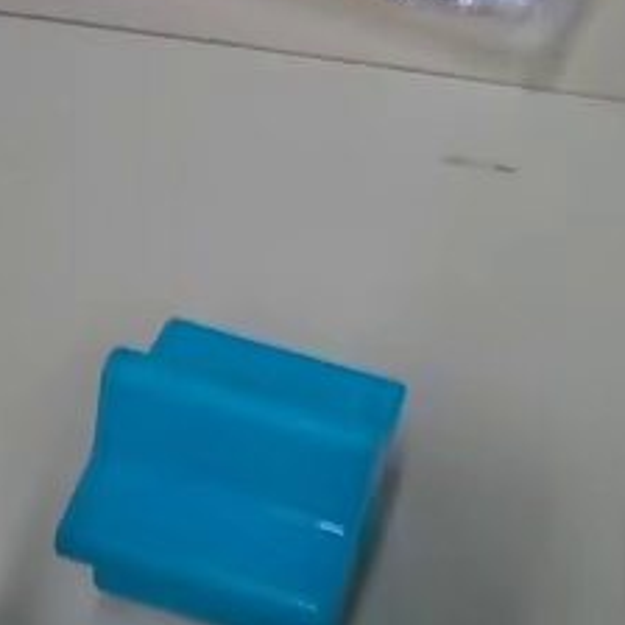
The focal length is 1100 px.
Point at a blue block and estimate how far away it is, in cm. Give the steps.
Position in the image: (224, 503)
Endpoints: (94, 444), (370, 523)
Size in the image = √((370 - 94)² + (523 - 444)²) = 287 px
Real size ≈ 3.1 cm
Depth = focal length · real size / size in the image = 1100 · 3.1 / 287 = 11.9 cm
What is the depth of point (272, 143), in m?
0.19
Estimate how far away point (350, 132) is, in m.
0.19
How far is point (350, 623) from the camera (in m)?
0.12
